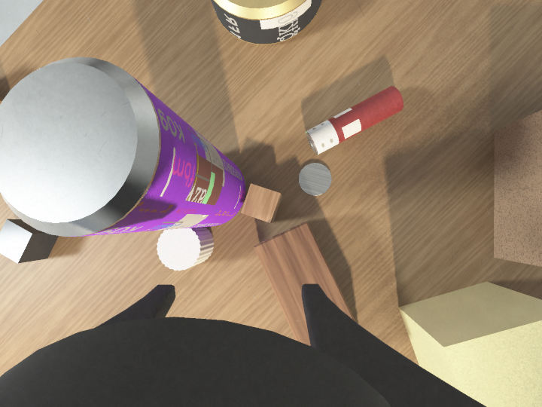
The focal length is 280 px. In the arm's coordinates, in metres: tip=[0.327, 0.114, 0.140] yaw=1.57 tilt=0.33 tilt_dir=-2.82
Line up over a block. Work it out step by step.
Block: pixel (295, 269)
Spot straight below the gripper: (269, 255)
Error right in the picture: about 0.017 m
Error up in the picture: about -0.008 m
Picture right, in the arm's axes = (cos(yaw), sin(yaw)) = (cos(1.57), sin(1.57)) = (0.001, 1.000)
Picture up, in the arm's axes = (-sin(yaw), cos(yaw)) = (-1.000, 0.001)
Move = error right * picture right + error up * picture up = 0.017 * (0.001, 1.000) + (-0.008) * (-1.000, 0.001) = (0.008, 0.017) m
New position = tip + move = (0.327, 0.114) + (0.008, 0.017) = (0.335, 0.131) m
Distance to move = sqrt(0.008^2 + 0.017^2) = 0.019 m
Lined up already (within 0.02 m)? 0.019 < 0.02, so yes
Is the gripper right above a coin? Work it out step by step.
Coin: pixel (315, 179)
Spot straight below the gripper: (269, 255)
Error right in the picture: about 0.031 m
Error up in the picture: about 0.052 m
Picture right, in the arm's axes = (cos(yaw), sin(yaw)) = (cos(1.57), sin(1.57)) = (0.001, 1.000)
Picture up, in the arm's axes = (-sin(yaw), cos(yaw)) = (-1.000, 0.001)
Move = error right * picture right + error up * picture up = 0.031 * (0.001, 1.000) + 0.052 * (-1.000, 0.001) = (-0.052, 0.031) m
New position = tip + move = (0.327, 0.114) + (-0.052, 0.031) = (0.275, 0.145) m
Distance to move = sqrt((-0.052)^2 + 0.031^2) = 0.061 m
Lined up (within 0.02 m)? 0.061 >= 0.02, so no
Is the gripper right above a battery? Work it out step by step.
Battery: pixel (355, 120)
Spot straight below the gripper: (269, 255)
Error right in the picture: about 0.057 m
Error up in the picture: about 0.089 m
Picture right, in the arm's axes = (cos(yaw), sin(yaw)) = (cos(1.57), sin(1.57)) = (0.001, 1.000)
Picture up, in the arm's axes = (-sin(yaw), cos(yaw)) = (-1.000, 0.001)
Move = error right * picture right + error up * picture up = 0.057 * (0.001, 1.000) + 0.089 * (-1.000, 0.001) = (-0.089, 0.057) m
New position = tip + move = (0.327, 0.114) + (-0.089, 0.057) = (0.238, 0.171) m
Distance to move = sqrt((-0.089)^2 + 0.057^2) = 0.106 m
Lined up (within 0.02 m)? 0.106 >= 0.02, so no
